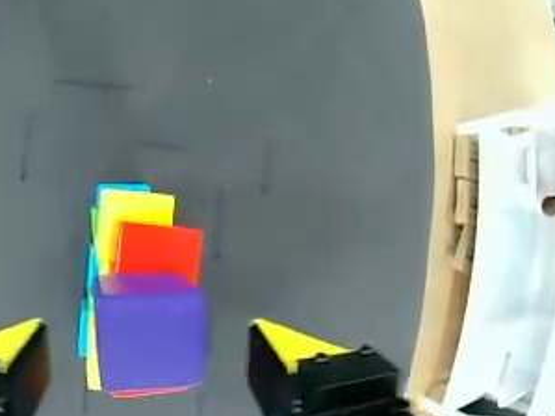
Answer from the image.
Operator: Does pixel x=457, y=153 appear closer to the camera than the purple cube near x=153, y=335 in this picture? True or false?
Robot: false
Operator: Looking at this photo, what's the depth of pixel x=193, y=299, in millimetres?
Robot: ~107 mm
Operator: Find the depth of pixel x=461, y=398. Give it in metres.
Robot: ~1.337 m
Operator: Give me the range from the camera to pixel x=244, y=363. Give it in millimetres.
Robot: ~273 mm
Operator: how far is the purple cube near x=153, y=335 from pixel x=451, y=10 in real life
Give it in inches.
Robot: ~76.3 in
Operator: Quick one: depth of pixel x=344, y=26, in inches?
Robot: ~12.4 in
